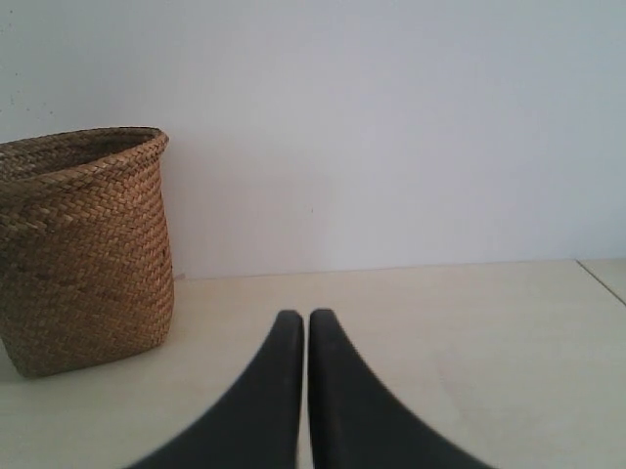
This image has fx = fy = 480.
how far left or right do the fingers have to go to be in line with the basket near (84, 264)
Give it in cm. Use signs: + is left.
22.2
How much approach distance remains between the fingertips and the basket near (84, 264) (cm)?
33.7
